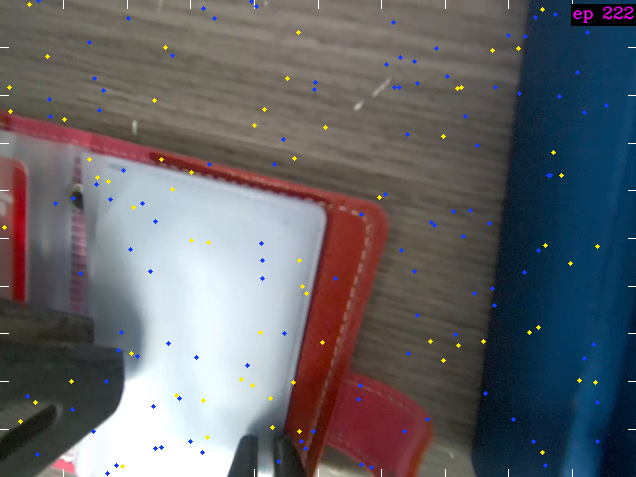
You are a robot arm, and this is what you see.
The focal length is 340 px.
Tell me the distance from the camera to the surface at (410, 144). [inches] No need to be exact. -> 3 inches
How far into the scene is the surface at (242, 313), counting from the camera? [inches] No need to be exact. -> 3 inches
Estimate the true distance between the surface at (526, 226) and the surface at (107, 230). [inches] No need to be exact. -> 4 inches
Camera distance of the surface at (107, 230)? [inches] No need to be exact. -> 3 inches
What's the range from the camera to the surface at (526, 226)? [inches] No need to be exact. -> 3 inches
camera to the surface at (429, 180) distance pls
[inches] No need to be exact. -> 3 inches
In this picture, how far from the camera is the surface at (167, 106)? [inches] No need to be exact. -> 3 inches
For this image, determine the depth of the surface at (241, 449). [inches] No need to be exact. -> 3 inches
